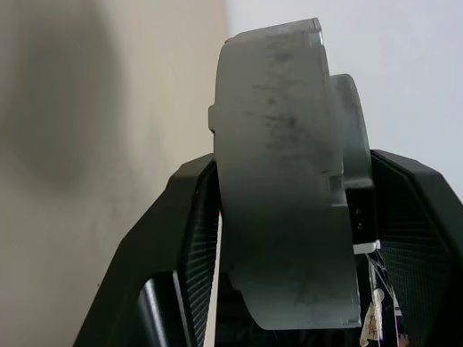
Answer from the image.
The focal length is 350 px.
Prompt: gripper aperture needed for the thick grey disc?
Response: 2.8 centimetres

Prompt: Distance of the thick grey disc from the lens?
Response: 7.8 centimetres

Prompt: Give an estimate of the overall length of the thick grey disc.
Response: 8.1 centimetres

